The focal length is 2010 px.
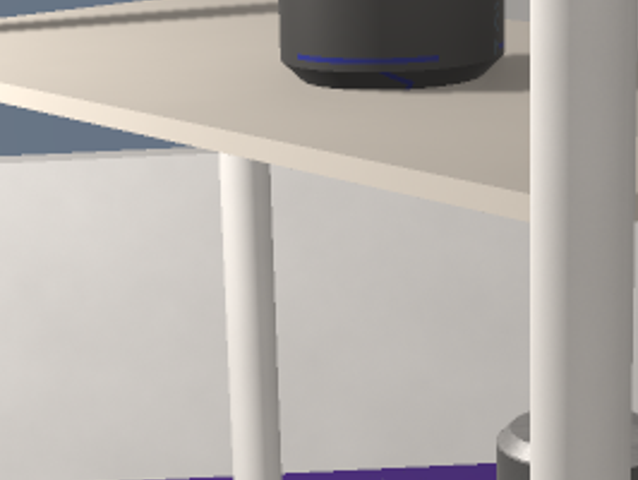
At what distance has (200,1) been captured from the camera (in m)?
0.784

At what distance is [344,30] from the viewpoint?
555 millimetres

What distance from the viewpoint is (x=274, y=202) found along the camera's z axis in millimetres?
1049

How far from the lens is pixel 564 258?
0.406m

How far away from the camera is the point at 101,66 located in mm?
627

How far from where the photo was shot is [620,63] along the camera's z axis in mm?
398

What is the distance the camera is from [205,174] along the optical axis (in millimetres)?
1042
